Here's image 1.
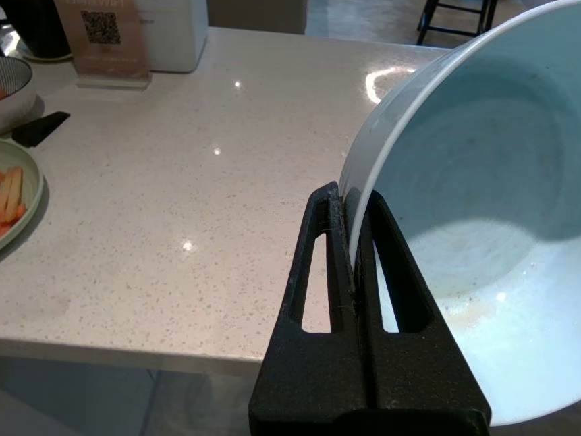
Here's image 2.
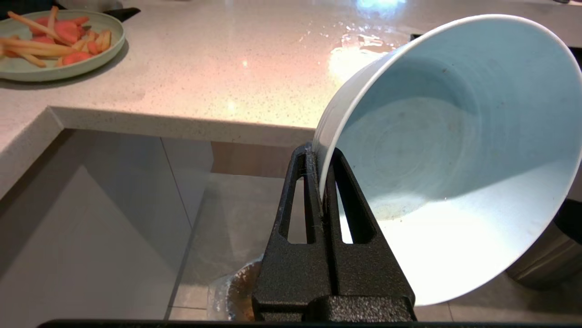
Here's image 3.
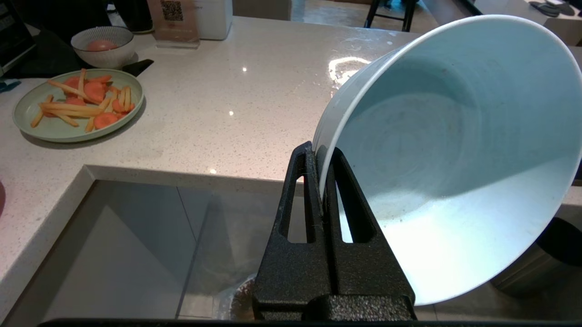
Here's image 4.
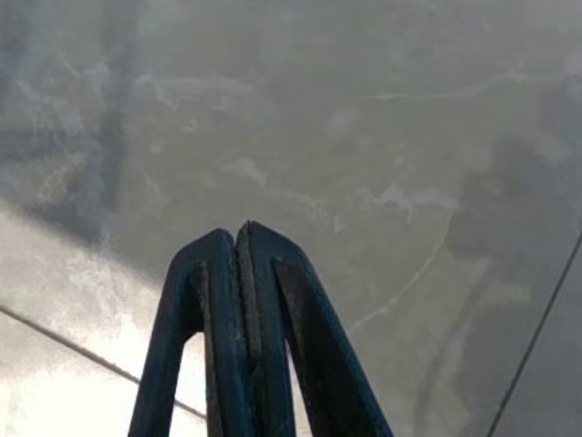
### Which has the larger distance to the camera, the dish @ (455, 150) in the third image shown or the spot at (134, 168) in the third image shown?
The spot at (134, 168) in the third image shown

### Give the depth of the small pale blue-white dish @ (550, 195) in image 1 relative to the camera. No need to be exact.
8 in

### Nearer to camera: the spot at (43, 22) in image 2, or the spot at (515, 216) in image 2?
The spot at (515, 216) in image 2

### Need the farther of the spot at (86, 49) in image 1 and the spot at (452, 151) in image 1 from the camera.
The spot at (86, 49) in image 1

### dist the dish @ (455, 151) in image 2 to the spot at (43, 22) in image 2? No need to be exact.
24 in

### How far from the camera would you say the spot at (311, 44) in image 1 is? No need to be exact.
30 in

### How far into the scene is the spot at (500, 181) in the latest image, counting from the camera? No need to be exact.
27 in

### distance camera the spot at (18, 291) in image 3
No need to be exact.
14 in

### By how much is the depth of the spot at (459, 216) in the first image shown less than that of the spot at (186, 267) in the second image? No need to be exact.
34 in

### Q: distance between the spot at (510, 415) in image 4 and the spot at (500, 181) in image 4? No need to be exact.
7 in

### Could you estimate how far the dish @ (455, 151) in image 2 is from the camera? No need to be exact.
8 in

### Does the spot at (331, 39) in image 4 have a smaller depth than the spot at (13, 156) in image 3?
No

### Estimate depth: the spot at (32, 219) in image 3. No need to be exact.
15 in

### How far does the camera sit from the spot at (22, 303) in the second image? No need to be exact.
15 in

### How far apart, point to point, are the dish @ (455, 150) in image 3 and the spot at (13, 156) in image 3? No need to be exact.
23 in

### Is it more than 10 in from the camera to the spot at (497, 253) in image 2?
No

